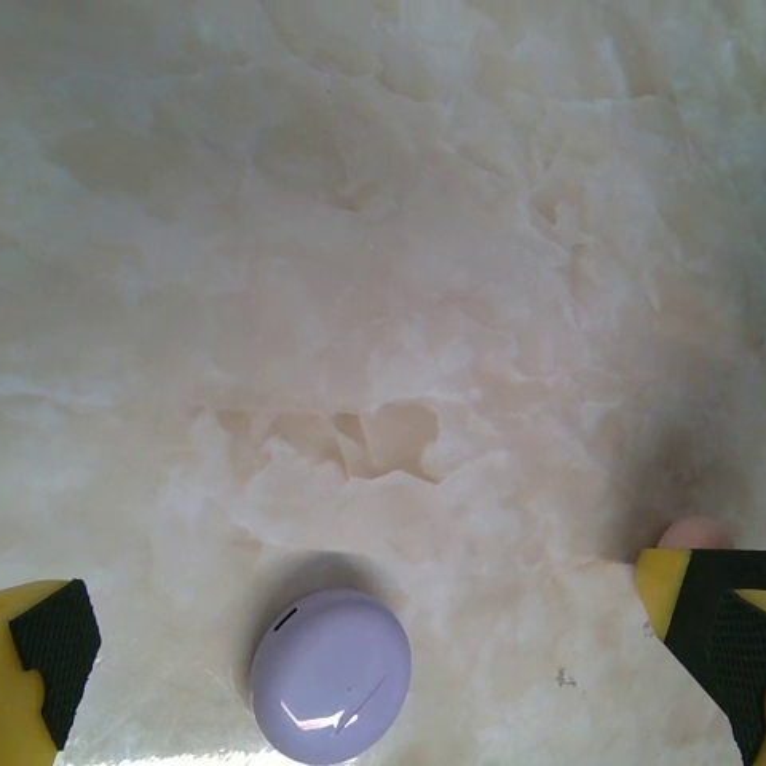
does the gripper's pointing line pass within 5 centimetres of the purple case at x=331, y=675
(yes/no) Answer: no
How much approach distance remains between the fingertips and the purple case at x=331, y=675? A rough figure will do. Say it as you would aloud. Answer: five centimetres
